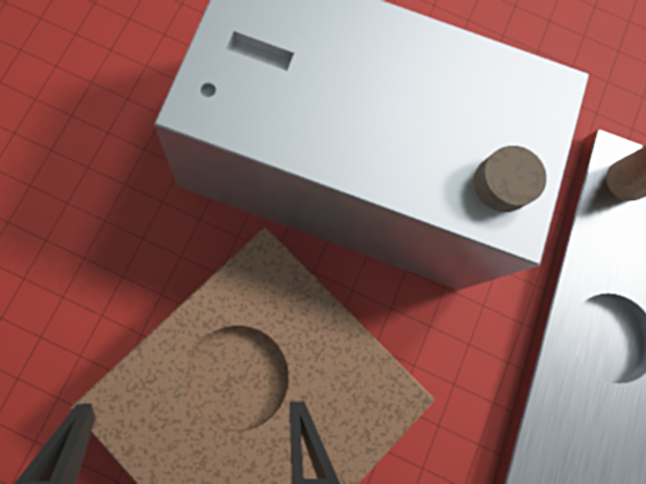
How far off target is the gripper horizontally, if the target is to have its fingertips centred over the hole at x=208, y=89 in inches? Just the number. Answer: 4
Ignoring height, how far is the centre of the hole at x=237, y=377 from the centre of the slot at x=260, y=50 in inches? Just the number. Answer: 4
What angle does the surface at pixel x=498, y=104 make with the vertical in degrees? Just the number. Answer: 90
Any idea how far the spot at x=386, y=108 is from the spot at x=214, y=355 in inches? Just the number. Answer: 4
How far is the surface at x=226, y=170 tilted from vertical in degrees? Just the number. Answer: 0
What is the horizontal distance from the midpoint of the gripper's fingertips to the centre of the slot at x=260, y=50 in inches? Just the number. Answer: 4
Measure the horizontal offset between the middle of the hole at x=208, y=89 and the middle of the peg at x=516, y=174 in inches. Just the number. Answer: 4
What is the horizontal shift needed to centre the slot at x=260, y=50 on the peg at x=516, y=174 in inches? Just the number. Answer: 3
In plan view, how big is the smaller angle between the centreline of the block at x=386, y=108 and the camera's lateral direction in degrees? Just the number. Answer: 19
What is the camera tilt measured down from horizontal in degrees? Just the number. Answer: 75
